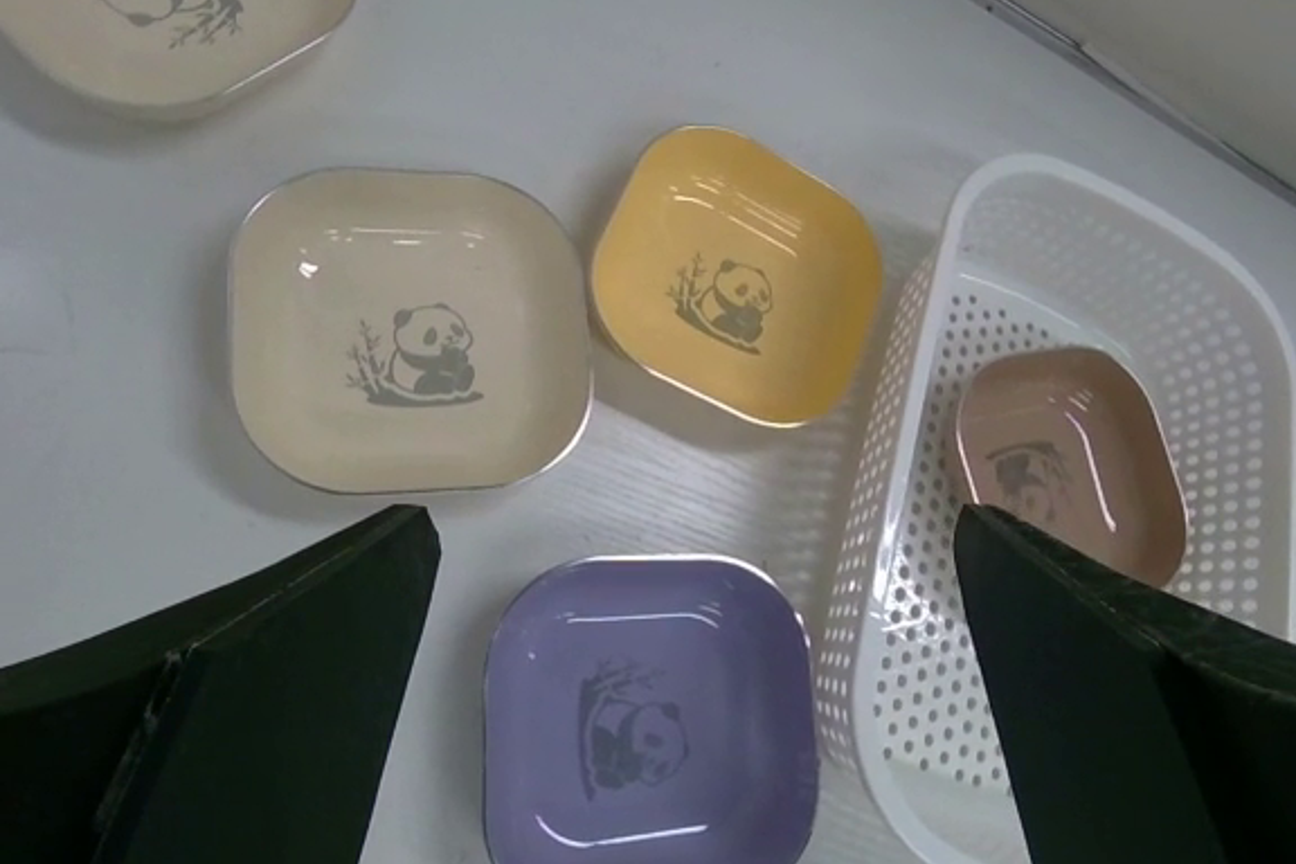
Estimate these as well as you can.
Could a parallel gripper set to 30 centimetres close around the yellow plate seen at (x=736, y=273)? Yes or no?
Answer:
yes
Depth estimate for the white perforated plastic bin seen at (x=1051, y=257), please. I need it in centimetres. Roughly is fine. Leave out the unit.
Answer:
51
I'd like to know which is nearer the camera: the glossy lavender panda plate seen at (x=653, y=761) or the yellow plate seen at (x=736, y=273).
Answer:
glossy lavender panda plate
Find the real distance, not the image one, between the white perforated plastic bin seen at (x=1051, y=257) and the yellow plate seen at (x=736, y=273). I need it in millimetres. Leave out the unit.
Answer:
192
